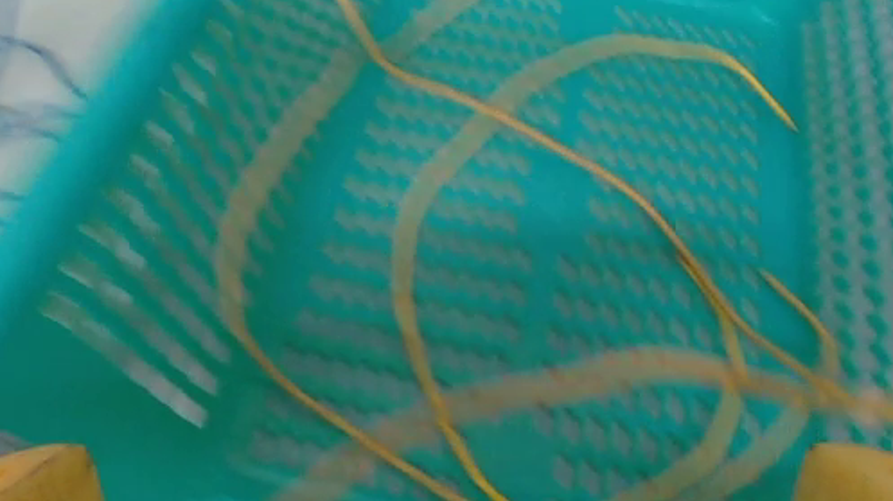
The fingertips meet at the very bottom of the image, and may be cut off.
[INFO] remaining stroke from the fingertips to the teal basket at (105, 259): 0.092 metres
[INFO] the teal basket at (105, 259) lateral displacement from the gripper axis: Left 0.089 metres
